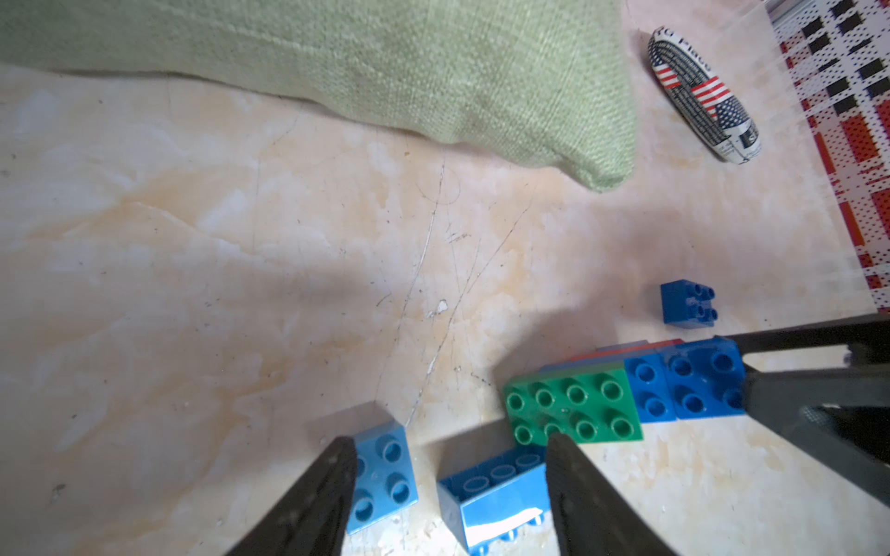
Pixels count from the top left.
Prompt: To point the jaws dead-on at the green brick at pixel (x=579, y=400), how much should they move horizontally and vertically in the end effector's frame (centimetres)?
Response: right by 6.4 / down by 3.4

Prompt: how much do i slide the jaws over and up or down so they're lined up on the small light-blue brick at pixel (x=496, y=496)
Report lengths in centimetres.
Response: right by 2.1 / down by 6.0

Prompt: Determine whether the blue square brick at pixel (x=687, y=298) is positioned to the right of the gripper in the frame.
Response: Yes.

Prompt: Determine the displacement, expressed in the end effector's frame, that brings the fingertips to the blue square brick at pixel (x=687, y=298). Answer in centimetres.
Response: right by 18.4 / down by 3.6 / forward by 14.6

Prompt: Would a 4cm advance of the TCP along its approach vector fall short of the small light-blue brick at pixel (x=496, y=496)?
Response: No.

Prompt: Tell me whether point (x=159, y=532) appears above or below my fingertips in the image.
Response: Below.

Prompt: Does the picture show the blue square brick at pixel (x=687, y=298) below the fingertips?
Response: No.

